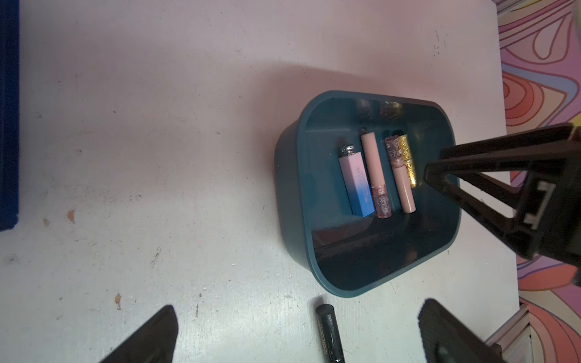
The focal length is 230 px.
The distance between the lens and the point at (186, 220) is 19 centimeters.
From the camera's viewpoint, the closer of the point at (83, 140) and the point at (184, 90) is the point at (83, 140).
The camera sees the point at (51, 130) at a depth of 15 centimeters.
